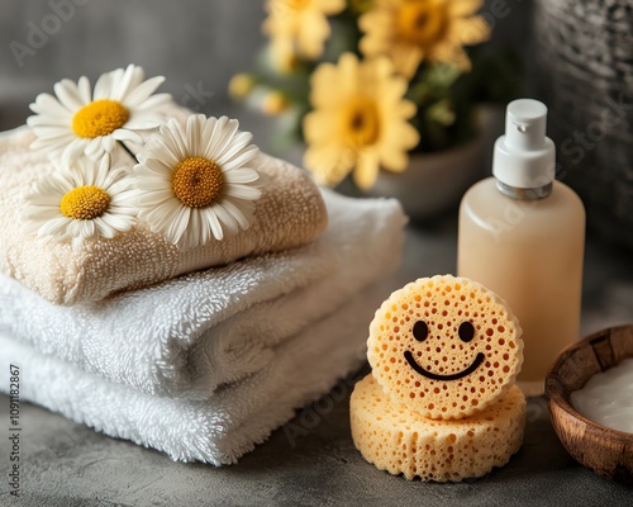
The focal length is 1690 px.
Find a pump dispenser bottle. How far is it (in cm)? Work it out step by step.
Position in the image: (528, 238)
Edges: (513, 102), (541, 391)
Apparent span = √((541 - 513)² + (391 - 102)²) = 290 px
Actual span ≈ 15.4 cm
Depth = focal length · actual span / apparent span = 1690 · 15.4 / 290 = 89.7 cm
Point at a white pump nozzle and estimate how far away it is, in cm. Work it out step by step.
Position in the image: (524, 147)
Edges: (523, 188), (526, 99)
Apparent span = √((526 - 523)² + (188 - 99)²) = 89 px
Actual span ≈ 4.6 cm
Depth = focal length · actual span / apparent span = 1690 · 4.6 / 89 = 87.3 cm
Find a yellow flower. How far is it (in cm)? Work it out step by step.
Position in the image: (357, 121)
Edges: (356, 183), (366, 61)
Apparent span = √((366 - 356)² + (183 - 61)²) = 122 px
Actual span ≈ 7.4 cm
Depth = focal length · actual span / apparent span = 1690 · 7.4 / 122 = 102.5 cm
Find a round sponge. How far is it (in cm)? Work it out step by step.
Position in the image: (434, 437)
Edges: (352, 430), (522, 441)
Apparent span = √((522 - 352)² + (441 - 430)²) = 170 px
Actual span ≈ 8.6 cm
Depth = focal length · actual span / apparent span = 1690 · 8.6 / 170 = 85.5 cm
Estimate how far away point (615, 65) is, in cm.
96.3
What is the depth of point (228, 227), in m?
0.848
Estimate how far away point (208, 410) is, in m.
0.863
